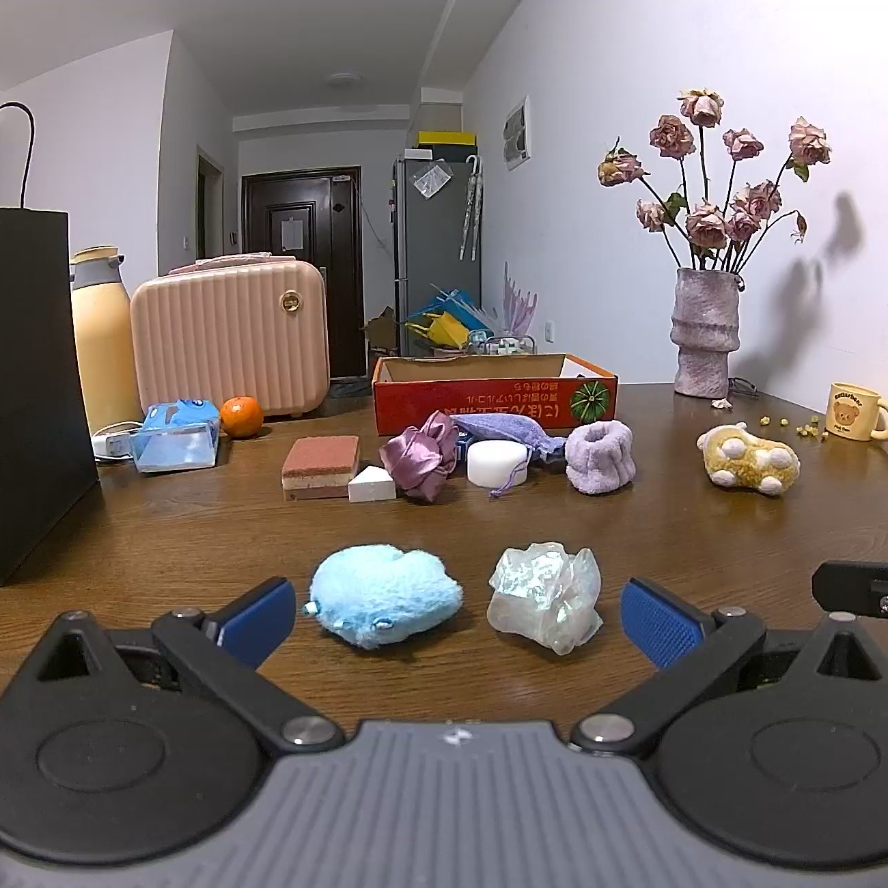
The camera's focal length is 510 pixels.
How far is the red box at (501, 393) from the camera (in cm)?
68.5
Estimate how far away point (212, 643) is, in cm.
8.1
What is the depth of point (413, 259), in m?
3.146
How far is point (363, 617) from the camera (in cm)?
26.3
